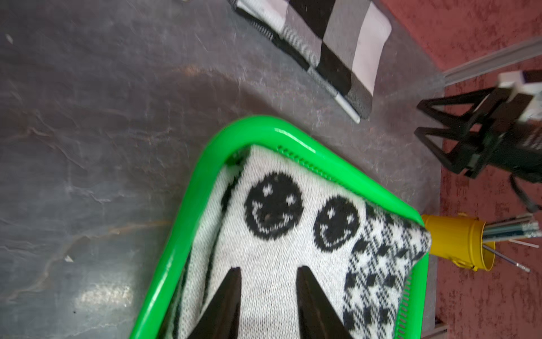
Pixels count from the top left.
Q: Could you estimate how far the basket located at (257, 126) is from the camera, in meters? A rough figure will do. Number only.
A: 0.16
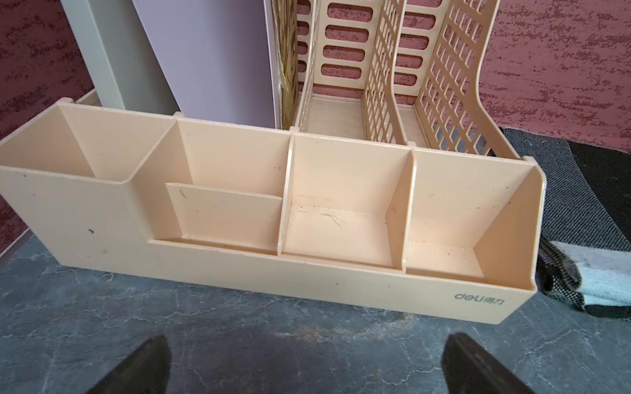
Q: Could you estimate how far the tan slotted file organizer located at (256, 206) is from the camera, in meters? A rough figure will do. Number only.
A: 0.19
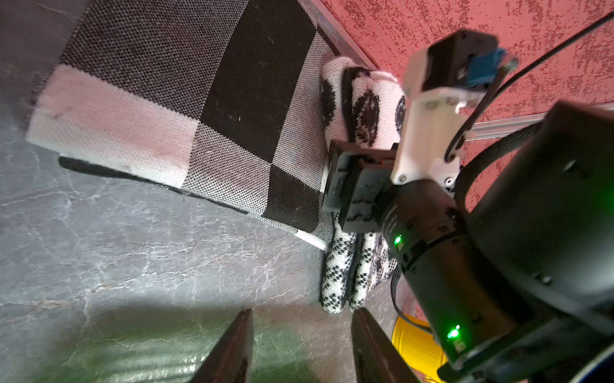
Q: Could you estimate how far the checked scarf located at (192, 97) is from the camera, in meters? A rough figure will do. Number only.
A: 0.18
